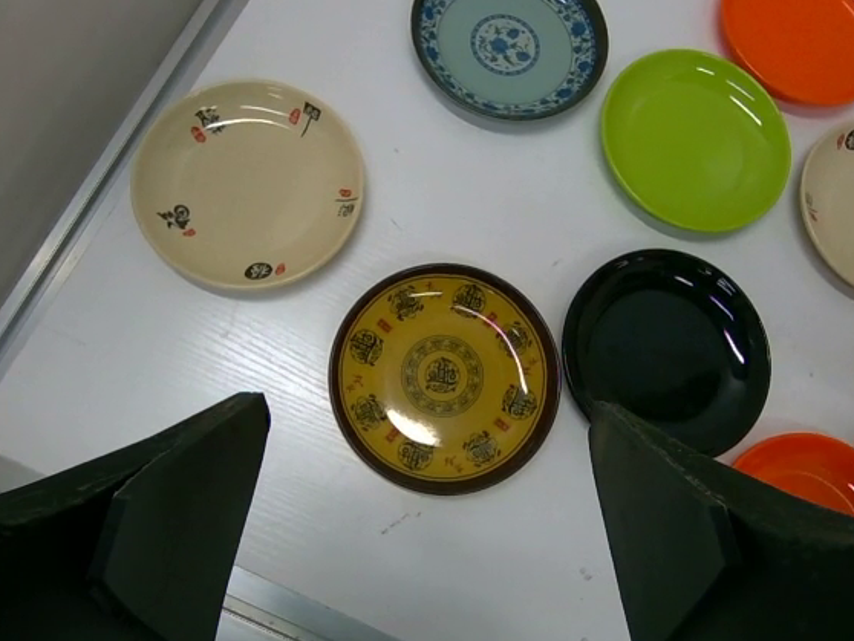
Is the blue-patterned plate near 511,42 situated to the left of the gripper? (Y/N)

N

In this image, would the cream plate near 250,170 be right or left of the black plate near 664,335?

left

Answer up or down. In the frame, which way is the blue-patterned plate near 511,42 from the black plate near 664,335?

up

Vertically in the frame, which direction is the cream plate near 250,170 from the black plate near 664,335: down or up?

up

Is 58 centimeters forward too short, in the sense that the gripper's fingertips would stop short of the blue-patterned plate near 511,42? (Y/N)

N

